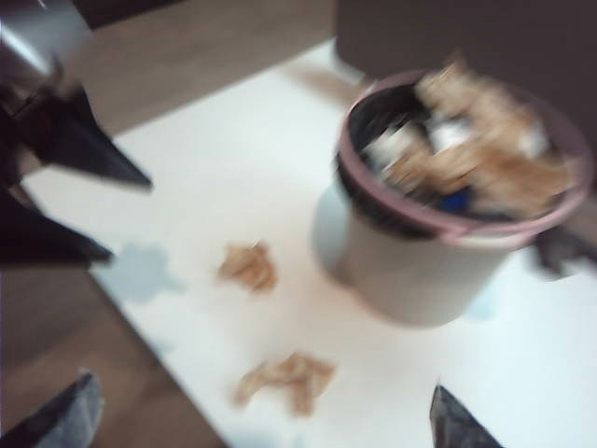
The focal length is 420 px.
**What is the depth value of point [206, 34]? Tell me briefly.**
Point [206, 34] sits about 269.6 cm away.

**Given point [34, 245] and point [465, 82], return the one closer to the camera. Tell me briefly.**
I'd say point [34, 245].

**Which is at less depth: point [509, 282] or point [79, 404]? Tell me briefly.**
Point [79, 404] is nearer.

